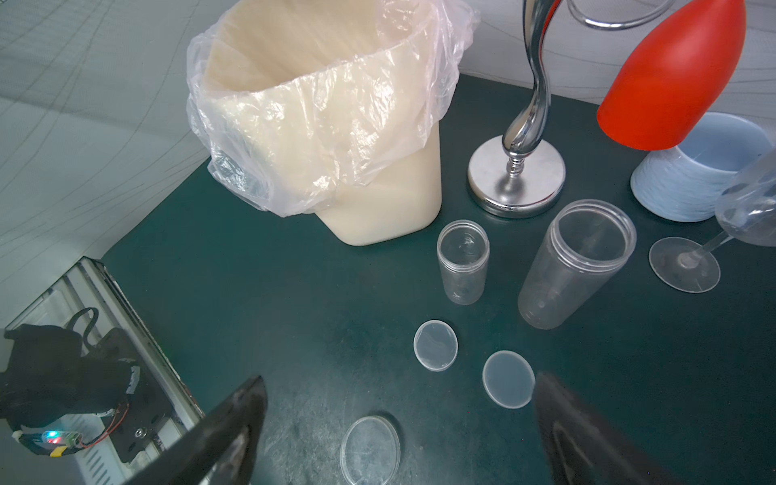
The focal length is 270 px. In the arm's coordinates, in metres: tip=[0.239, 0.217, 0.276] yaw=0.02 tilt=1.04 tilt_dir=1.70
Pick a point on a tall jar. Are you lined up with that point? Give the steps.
Tall jar: at (576, 265)
Spot straight below the gripper: (442, 412)
Offset right in the image ≈ 0.119 m
Offset up in the image ≈ 0.089 m
Image right, in the arm's axes = (cos(yaw), sin(yaw)) = (cos(0.02), sin(0.02)) = (1.000, 0.020)
Image up, in the arm's axes = (-sin(yaw), cos(yaw)) = (-0.020, 1.000)
Move = offset right × image right + offset up × image up = 0.119 × (1.000, 0.020) + 0.089 × (-0.020, 1.000) = (0.117, 0.091) m
Goal = tip + move = (0.239, 0.217) + (0.117, 0.091) = (0.356, 0.308) m
Distance to move = √(0.117² + 0.091²) = 0.148 m
Lined up (within 0.02 m)? 0.148 ≥ 0.02, so no
